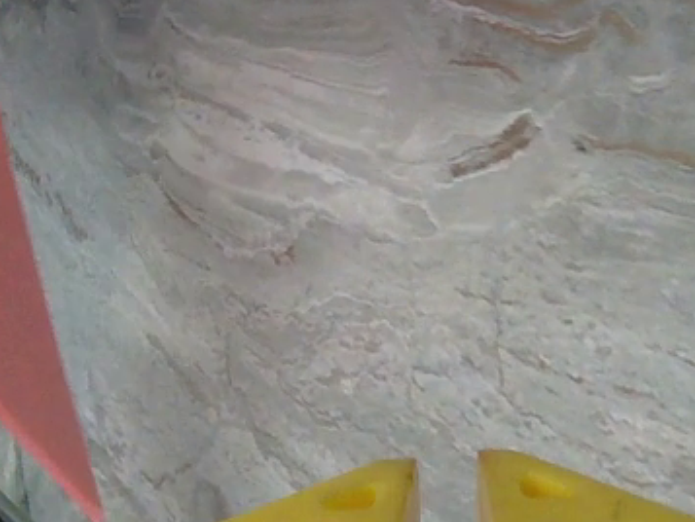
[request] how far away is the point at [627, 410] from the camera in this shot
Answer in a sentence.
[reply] The distance from the camera to the point at [627, 410] is 132 millimetres.
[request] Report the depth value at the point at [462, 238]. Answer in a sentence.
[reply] The point at [462, 238] appears at a camera distance of 157 millimetres.
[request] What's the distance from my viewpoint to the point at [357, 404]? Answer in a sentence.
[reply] The point at [357, 404] has a depth from the camera of 196 millimetres.
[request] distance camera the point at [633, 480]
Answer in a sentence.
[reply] The distance between the camera and the point at [633, 480] comes out to 134 millimetres.
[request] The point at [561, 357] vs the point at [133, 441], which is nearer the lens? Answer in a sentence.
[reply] From the camera's viewpoint, the closer of the point at [561, 357] and the point at [133, 441] is the point at [561, 357].
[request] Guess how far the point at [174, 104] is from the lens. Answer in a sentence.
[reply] The point at [174, 104] has a depth from the camera of 247 millimetres.
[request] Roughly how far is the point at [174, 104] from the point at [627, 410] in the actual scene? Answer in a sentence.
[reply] The straight-line distance between the point at [174, 104] and the point at [627, 410] is 173 millimetres.
